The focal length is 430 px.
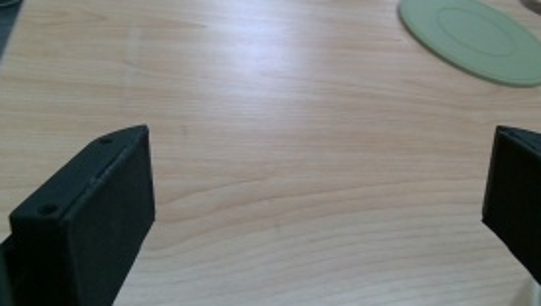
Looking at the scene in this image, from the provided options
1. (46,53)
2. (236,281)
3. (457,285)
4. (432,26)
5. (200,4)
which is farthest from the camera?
(432,26)

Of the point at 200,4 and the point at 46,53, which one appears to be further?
the point at 200,4

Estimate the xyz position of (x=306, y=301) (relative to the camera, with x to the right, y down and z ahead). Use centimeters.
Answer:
(1.7, 6.7, 19.9)

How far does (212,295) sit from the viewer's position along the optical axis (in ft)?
0.63

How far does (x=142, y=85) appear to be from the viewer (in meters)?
0.27

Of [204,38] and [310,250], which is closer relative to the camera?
[310,250]

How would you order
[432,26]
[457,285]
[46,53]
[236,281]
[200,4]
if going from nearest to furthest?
[236,281] → [457,285] → [46,53] → [200,4] → [432,26]

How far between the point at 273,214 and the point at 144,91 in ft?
0.37

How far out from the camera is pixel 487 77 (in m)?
0.36

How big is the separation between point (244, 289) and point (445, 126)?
0.640ft

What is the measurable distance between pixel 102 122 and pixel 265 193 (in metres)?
0.10

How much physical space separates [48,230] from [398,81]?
1.003 ft

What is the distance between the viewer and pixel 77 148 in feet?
0.74

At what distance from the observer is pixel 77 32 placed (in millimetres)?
286

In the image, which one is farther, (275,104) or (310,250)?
(275,104)

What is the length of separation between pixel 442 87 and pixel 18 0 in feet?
4.39

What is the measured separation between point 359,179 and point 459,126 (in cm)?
10.8

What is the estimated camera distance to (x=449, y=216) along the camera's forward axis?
0.819ft

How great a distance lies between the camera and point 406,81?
333mm

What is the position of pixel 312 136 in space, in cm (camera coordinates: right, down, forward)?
(2.7, -1.1, 27.0)

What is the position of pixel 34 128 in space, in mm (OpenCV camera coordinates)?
(-125, -13, 228)

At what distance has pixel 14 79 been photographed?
0.25 meters

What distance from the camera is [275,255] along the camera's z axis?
21.0 cm
